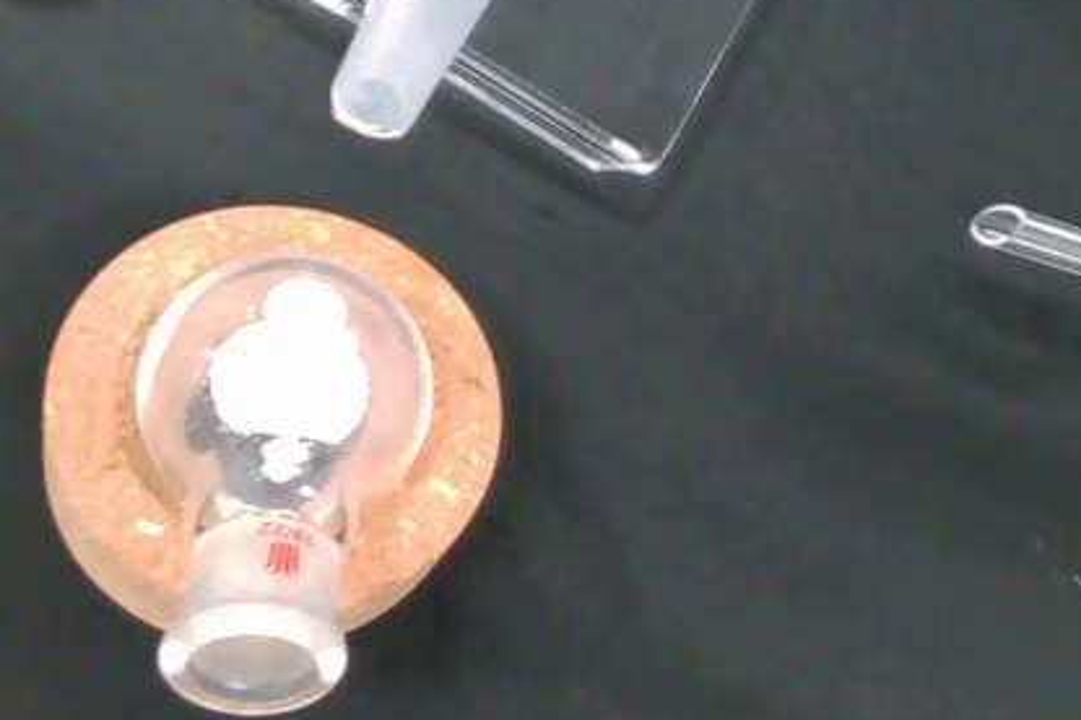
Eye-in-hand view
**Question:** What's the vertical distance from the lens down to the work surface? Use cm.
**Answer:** 30.4 cm

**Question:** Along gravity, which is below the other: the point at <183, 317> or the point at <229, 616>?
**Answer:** the point at <183, 317>

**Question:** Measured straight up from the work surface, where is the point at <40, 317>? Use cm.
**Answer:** 0.0 cm

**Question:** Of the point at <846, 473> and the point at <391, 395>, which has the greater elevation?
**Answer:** the point at <391, 395>

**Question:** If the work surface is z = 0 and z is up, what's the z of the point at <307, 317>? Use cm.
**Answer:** 4.8 cm

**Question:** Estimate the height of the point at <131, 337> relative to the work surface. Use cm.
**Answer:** 3.0 cm

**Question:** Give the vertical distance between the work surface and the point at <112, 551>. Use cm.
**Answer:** 2.8 cm

